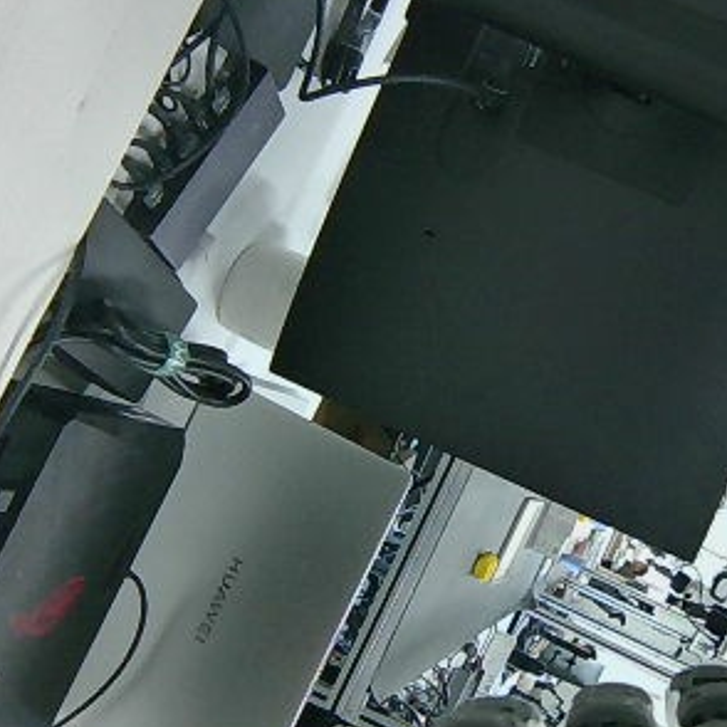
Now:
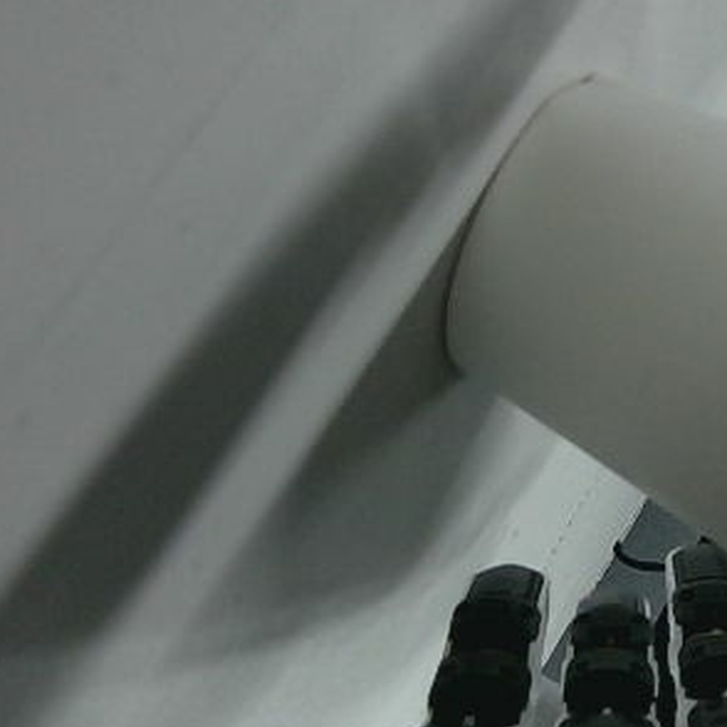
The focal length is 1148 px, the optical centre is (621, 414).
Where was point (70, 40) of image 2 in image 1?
out of view
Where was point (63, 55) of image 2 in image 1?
out of view
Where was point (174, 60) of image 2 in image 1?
out of view
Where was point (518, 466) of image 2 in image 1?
out of view
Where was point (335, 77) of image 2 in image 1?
out of view
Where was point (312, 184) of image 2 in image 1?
out of view
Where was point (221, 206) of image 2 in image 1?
out of view
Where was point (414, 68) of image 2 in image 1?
out of view
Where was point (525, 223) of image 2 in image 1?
out of view
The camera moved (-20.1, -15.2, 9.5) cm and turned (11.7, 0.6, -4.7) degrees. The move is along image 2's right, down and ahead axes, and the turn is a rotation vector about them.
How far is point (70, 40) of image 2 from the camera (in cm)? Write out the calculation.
In image 1: out of view, so can't triangulate
Depth ≈ 8.2 cm
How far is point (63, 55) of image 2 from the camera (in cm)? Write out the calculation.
In image 1: out of view, so can't triangulate
Depth ≈ 8.3 cm
